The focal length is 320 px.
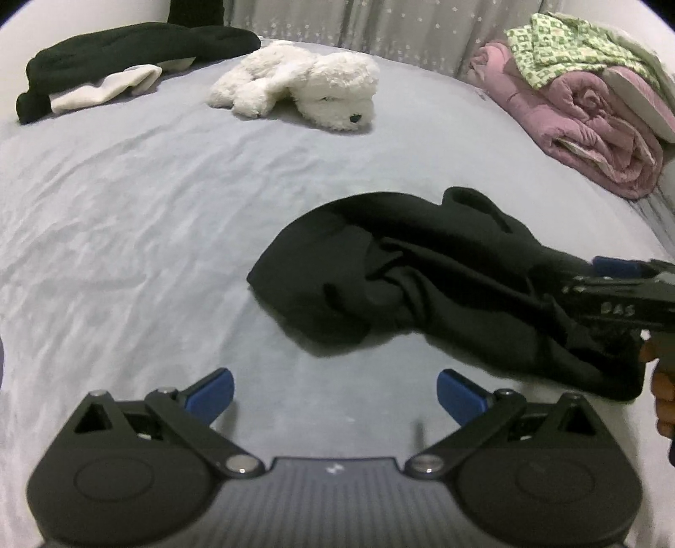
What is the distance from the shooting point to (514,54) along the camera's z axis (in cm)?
68.7

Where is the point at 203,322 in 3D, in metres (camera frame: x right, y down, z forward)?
(-0.081, 0.016, 0.183)

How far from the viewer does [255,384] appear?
16.7cm

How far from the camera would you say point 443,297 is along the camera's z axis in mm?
202

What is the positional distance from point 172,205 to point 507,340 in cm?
28.9

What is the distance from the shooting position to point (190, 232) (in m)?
0.227

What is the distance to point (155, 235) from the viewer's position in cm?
21.9

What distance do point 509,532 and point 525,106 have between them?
1034mm

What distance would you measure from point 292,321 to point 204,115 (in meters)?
0.370

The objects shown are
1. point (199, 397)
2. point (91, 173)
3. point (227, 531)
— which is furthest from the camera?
point (91, 173)

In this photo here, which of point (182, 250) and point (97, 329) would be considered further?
point (182, 250)

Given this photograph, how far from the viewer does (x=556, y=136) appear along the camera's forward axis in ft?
1.930

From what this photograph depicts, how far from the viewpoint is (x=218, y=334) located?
0.595ft

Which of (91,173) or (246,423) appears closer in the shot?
(246,423)

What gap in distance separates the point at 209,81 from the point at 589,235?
2.520ft

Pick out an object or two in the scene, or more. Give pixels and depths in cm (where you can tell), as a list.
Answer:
- rolled pink blanket (589, 127)
- crumpled black garment (426, 278): 20.3 cm
- green patterned cloth (560, 46)
- grey bedsheet (126, 236): 21.2 cm
- white plush dog (308, 85): 34.9 cm

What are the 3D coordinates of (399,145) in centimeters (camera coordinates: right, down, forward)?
(9.3, -21.6, 40.6)

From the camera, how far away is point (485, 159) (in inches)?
17.85
